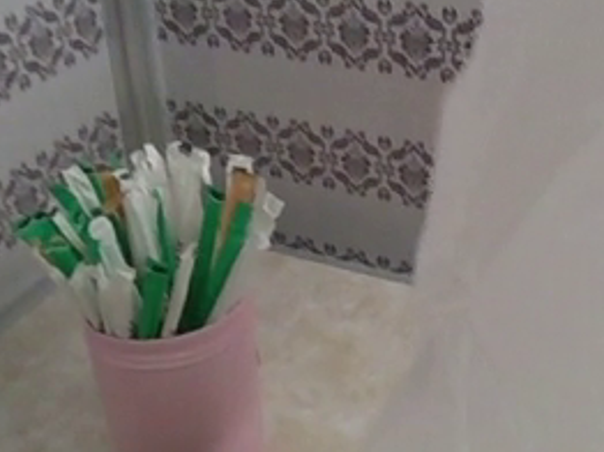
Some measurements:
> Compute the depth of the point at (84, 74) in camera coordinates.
0.888 metres.
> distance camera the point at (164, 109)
0.958 metres.
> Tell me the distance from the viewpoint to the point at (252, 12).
0.850 metres.
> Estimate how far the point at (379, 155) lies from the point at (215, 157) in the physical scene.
0.190 metres.
